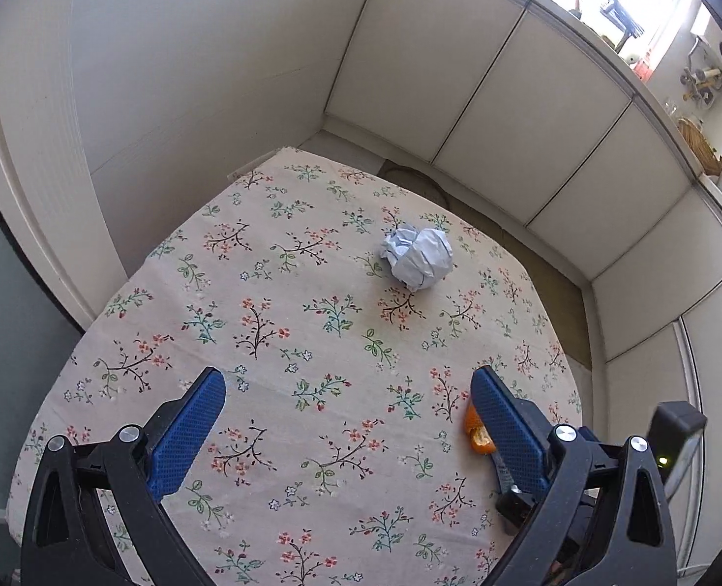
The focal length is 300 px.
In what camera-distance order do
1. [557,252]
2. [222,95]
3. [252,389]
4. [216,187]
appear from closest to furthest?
[252,389], [222,95], [216,187], [557,252]

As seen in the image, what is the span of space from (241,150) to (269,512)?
64.2cm

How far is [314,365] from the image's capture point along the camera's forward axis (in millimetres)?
266

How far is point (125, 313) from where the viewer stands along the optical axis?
0.706 ft

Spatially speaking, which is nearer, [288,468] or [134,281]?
[288,468]

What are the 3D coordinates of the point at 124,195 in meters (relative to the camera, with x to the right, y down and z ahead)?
(-0.328, -0.134, 0.310)

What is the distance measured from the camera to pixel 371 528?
20.2 cm

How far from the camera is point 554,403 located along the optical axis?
34.3 centimetres

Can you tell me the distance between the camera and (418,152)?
2.944 feet

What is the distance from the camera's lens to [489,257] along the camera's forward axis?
0.43 m

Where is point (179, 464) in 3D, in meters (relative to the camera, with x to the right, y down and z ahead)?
(-0.053, 0.051, 0.067)

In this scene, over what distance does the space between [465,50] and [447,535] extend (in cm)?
98.5

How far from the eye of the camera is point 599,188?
2.344 ft

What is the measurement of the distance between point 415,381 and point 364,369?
0.182 feet

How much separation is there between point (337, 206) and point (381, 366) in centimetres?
20.6

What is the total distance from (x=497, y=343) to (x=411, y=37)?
0.81 metres

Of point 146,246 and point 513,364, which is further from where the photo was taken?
point 146,246

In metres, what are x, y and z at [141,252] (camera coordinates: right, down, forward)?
(-0.367, -0.066, 0.409)

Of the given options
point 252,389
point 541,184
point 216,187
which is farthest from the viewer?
point 541,184

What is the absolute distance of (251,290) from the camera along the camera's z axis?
281 millimetres

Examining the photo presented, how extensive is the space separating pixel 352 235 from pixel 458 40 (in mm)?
706

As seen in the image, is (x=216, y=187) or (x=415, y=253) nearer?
(x=415, y=253)

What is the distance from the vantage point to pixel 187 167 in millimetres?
422
